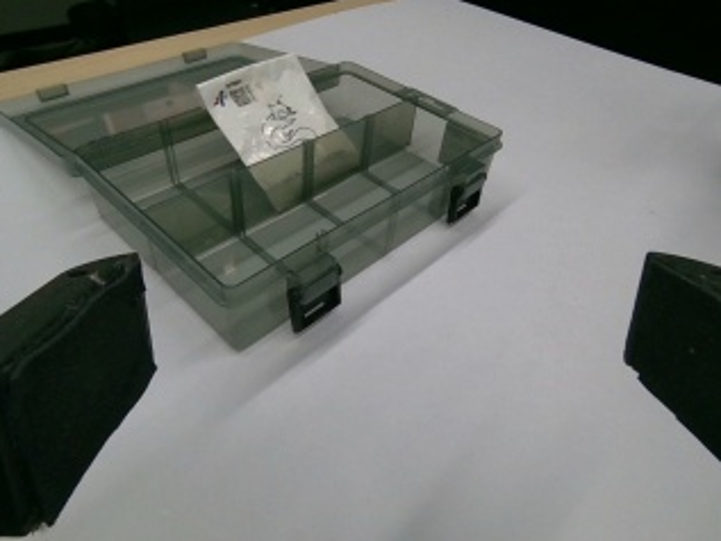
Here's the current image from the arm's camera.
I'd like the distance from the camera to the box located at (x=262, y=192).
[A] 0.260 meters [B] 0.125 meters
A
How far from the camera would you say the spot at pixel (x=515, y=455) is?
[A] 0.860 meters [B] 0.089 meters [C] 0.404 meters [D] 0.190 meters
D
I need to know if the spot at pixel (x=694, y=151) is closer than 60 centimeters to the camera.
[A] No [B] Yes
B
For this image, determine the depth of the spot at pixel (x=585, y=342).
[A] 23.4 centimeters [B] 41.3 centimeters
A
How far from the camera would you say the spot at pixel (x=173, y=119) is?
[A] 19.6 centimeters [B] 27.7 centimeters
B
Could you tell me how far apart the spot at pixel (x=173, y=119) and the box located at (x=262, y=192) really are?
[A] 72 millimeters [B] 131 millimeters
A
